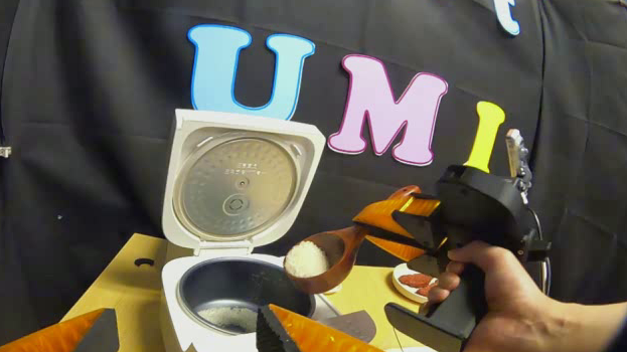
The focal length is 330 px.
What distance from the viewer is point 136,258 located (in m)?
0.67

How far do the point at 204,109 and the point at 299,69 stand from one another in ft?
0.91

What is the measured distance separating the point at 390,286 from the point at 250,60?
77.1cm

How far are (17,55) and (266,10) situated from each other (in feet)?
2.23

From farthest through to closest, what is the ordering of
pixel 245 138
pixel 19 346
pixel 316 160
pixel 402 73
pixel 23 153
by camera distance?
1. pixel 402 73
2. pixel 23 153
3. pixel 316 160
4. pixel 245 138
5. pixel 19 346

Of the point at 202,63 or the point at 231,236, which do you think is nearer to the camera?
the point at 231,236

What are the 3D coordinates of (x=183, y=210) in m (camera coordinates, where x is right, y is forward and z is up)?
(-0.195, 0.458, -0.062)

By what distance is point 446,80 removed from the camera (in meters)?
0.93

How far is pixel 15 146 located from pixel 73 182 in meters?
0.21

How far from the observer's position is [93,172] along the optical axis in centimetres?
70.9

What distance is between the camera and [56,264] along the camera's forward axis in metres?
0.71

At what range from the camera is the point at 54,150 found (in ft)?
2.10

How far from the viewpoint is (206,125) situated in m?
0.40

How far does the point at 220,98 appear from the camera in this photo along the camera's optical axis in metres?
0.77

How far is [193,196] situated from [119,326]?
30.5cm

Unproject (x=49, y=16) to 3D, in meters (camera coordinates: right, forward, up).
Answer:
(-0.635, 0.530, 0.498)

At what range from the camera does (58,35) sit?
0.56m

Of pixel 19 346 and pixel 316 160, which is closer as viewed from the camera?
pixel 19 346

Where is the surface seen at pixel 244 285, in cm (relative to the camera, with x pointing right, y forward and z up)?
(-11.0, 53.3, -22.0)

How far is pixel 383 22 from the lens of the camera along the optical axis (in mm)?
847

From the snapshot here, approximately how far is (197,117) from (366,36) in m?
0.66

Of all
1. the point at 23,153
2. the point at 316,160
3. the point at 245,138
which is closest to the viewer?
the point at 245,138
